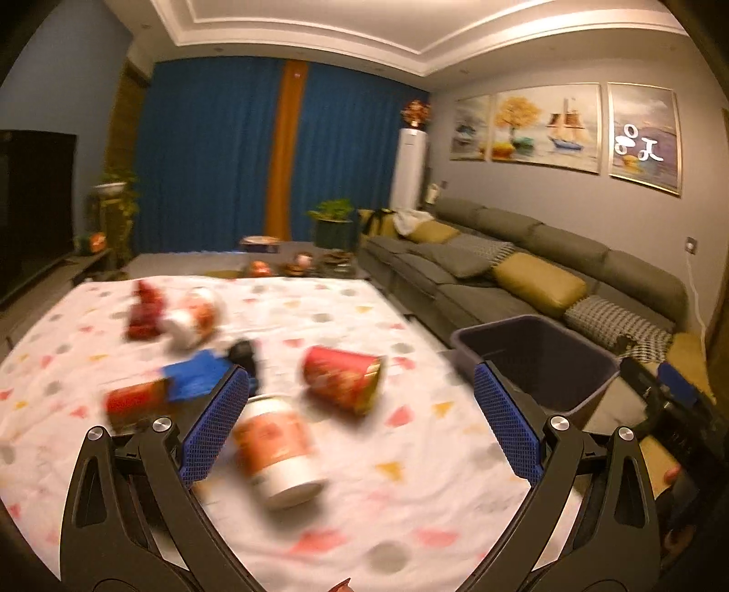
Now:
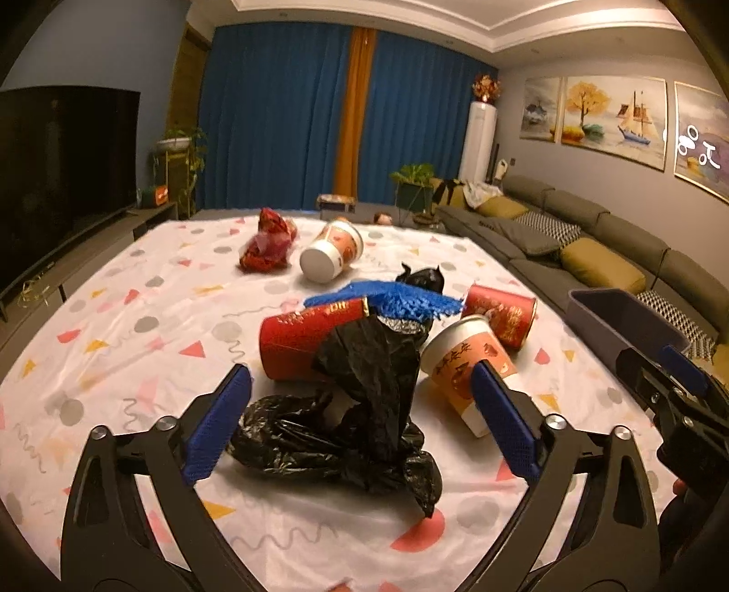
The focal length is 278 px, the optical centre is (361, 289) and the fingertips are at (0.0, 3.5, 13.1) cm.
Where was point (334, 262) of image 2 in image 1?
[189, 330]
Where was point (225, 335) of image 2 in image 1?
[98, 401]
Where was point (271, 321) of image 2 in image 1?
[108, 394]
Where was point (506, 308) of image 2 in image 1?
[339, 372]
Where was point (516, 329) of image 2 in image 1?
[351, 394]
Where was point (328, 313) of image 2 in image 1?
[137, 395]
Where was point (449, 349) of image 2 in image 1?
[236, 426]
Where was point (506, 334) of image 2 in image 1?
[339, 400]
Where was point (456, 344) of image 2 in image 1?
[239, 423]
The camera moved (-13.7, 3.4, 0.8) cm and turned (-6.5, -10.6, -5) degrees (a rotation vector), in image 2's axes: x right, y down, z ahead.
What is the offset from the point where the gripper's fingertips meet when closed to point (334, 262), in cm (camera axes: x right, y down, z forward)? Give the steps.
Match in image 1: (189, 330)
Lens distortion: too large to triangulate
Depth ≈ 34.9 cm
Right of the camera = (x - centre x) · depth / focal length = (334 - 361) · 34.9 / 278 = -3.4 cm
Down from the camera = (y - centre y) · depth / focal length = (262 - 289) · 34.9 / 278 = -3.4 cm
From the fingertips = (right, down, depth) - fingertips = (-3.4, -3.4, 34.9) - (0.0, 3.5, 13.1) = (-3.4, -6.9, 21.8) cm
Would closing now pinch that exact spot? no
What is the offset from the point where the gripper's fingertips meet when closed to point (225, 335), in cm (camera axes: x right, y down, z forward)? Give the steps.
Match in image 1: (98, 401)
Lens distortion: too large to triangulate
Depth ≈ 25.3 cm
Right of the camera ≈ -13.7 cm
Down from the camera ≈ 4.6 cm
From the fingertips = (right, down, depth) - fingertips = (-13.7, 4.6, 25.3) - (0.0, 3.5, 13.1) = (-13.7, 1.1, 12.2) cm
Would closing now pinch that exact spot? no
